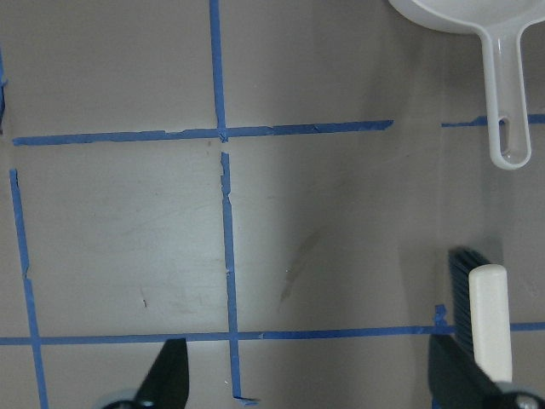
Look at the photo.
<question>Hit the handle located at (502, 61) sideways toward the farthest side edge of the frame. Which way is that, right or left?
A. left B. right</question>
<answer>A.</answer>
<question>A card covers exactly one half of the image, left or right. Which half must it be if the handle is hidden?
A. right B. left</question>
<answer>A.</answer>
